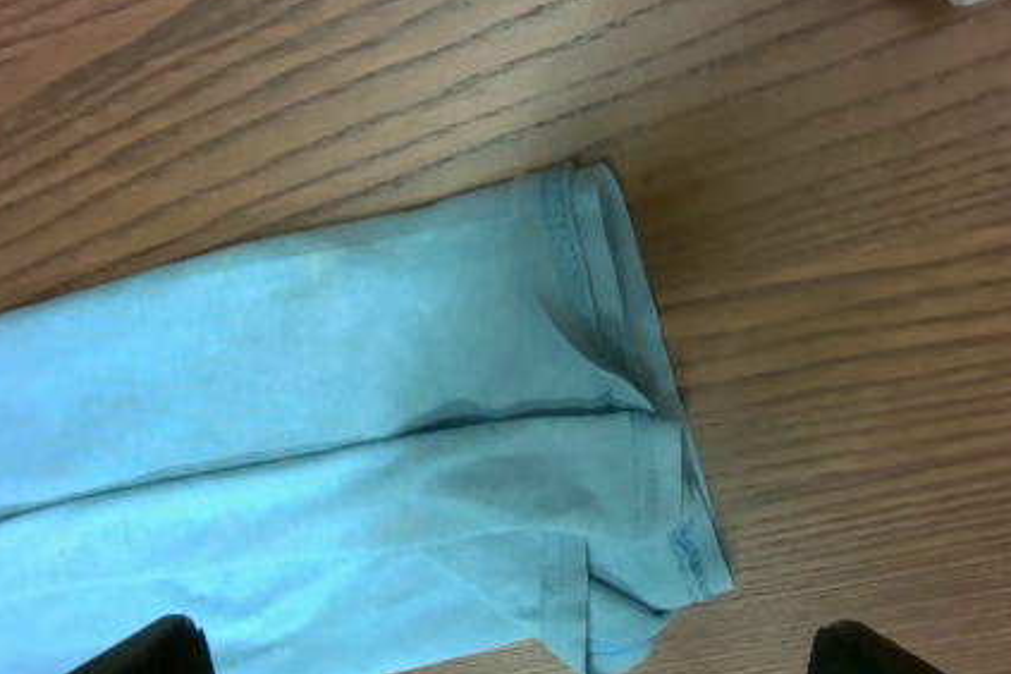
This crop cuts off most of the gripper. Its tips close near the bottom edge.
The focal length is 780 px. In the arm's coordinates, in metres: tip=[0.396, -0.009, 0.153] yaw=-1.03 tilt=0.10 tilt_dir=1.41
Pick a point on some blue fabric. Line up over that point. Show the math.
Blue fabric: pixel (326, 440)
Going straight down, the gripper lands at: (550, 310)
Offset right in the picture ≈ -0.077 m
Offset up in the picture ≈ -0.050 m
Picture right, in the arm's axes = (cos(yaw), sin(yaw)) = (cos(-1.03), sin(-1.03)) = (0.515, -0.857)
Picture up, in the arm's axes = (-sin(yaw), cos(yaw)) = (0.857, 0.515)
Move = offset right × picture right + offset up × picture up = -0.077 × (0.515, -0.857) + (-0.050) × (0.857, 0.515) = (-0.083, 0.040) m
Goal = tip + move = (0.396, -0.009) + (-0.083, 0.040) = (0.313, 0.031) m
Length of the move = √((-0.083)² + 0.040²) = 0.092 m
Lined up before moving (within 0.02 m)? 0.092 ≥ 0.02, so no
